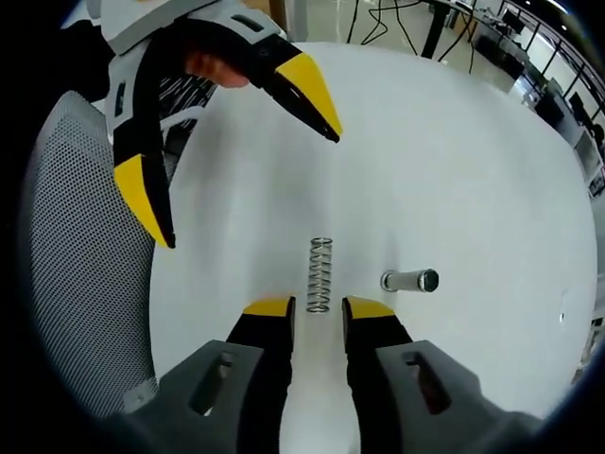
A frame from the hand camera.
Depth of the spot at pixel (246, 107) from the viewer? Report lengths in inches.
About 8.3 inches.
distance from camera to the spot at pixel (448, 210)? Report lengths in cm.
15.7 centimetres or so.
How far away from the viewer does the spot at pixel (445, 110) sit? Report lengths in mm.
It's about 205 millimetres away.
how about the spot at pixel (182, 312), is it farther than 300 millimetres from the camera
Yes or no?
No.
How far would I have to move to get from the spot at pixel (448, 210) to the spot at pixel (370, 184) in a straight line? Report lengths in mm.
That's roughly 82 millimetres.
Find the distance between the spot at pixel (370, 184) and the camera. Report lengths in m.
Its depth is about 0.166 metres.
